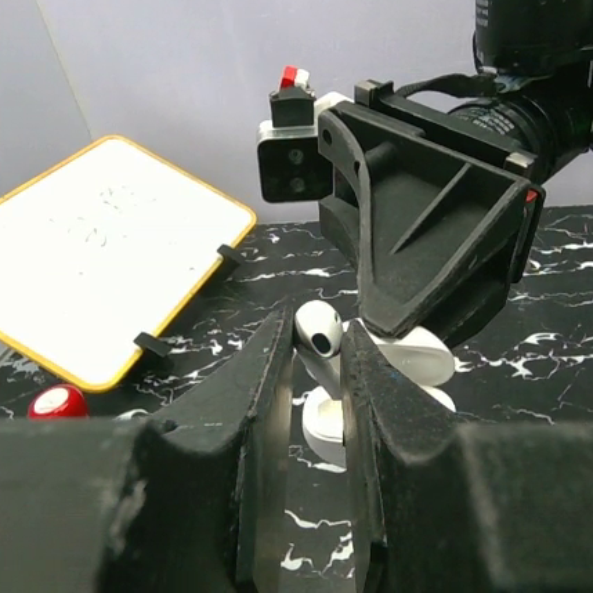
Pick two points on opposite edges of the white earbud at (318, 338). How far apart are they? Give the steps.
Real span: about 2.3 cm
Endpoints: (318, 300), (318, 382)
Span in pixels = 382 - 300 = 82 px
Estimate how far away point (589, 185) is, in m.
0.603
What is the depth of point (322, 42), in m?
0.597
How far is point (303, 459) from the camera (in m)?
0.378
